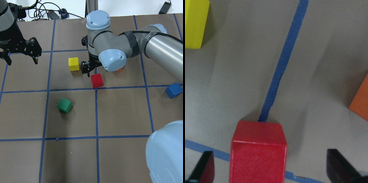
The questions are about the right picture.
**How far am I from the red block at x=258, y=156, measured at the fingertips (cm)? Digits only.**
1.1

